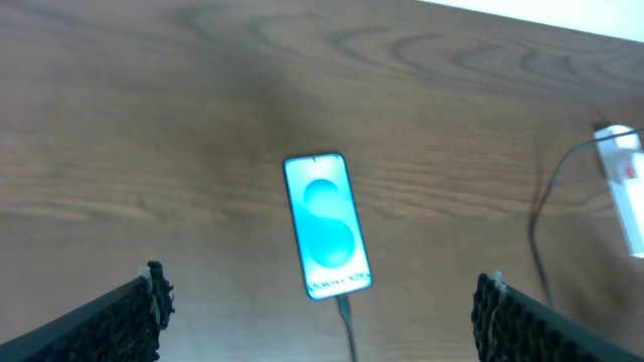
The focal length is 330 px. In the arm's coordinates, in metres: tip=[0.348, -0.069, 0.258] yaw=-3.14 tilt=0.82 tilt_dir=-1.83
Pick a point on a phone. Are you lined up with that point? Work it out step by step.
Phone: pixel (336, 270)
Spot straight below the gripper: (255, 293)
Offset right in the image ≈ 0.084 m
Offset up in the image ≈ 0.024 m
Image right, in the arm's axes = (cos(yaw), sin(yaw)) = (cos(-3.14), sin(-3.14)) = (-1.000, -0.002)
Image up, in the arm's axes = (-sin(yaw), cos(yaw)) = (0.002, -1.000)
Move = offset right · image right + offset up · image up = 0.084 · (-1.000, -0.002) + 0.024 · (0.002, -1.000) = (-0.084, -0.024) m
Target = tip + move = (0.348, -0.069) + (-0.084, -0.024) = (0.264, -0.093) m
Distance to move = √((-0.084)² + (-0.024)²) = 0.087 m
Lined up (within 0.02 m)? 0.087 ≥ 0.02, so no
